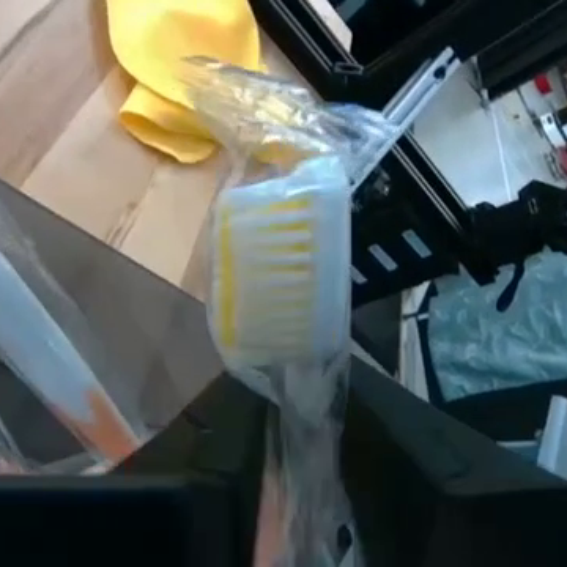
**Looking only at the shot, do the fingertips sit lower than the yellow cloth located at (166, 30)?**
Yes.

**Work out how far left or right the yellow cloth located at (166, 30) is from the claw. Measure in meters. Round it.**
About 0.06 meters left, I think.

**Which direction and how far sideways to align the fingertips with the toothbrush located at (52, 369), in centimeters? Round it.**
Should be 5 centimeters left.

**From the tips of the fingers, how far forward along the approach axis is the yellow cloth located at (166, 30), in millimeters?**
Around 233 millimeters forward.

